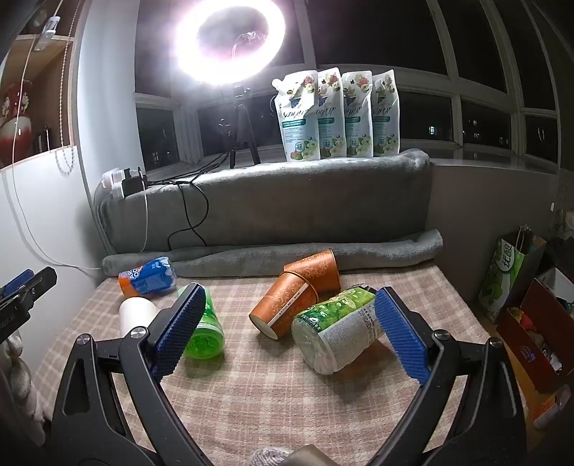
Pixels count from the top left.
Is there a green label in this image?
yes
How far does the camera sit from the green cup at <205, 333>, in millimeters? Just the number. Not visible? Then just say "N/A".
242
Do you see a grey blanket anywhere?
yes
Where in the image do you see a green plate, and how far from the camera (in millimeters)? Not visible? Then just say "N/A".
N/A
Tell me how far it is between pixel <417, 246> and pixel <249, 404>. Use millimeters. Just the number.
386
